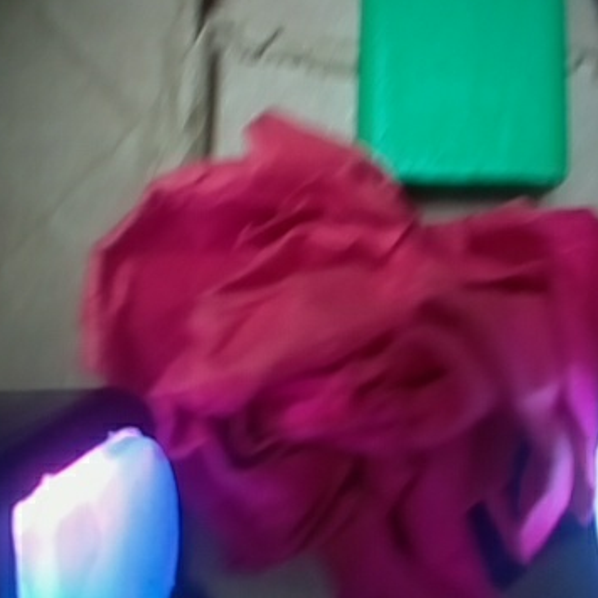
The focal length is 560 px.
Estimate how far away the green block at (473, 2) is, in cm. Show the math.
Real size ≈ 2.9 cm
Edge pixels: (361, 2), (565, 2)
Size in the image = 565 − 361 = 204 px
Distance = focal length × real size / size in the image = 560 × 2.9 / 204 = 8.0 cm
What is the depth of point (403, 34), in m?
0.080
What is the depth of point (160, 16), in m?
0.095
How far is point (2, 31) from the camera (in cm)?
9.9
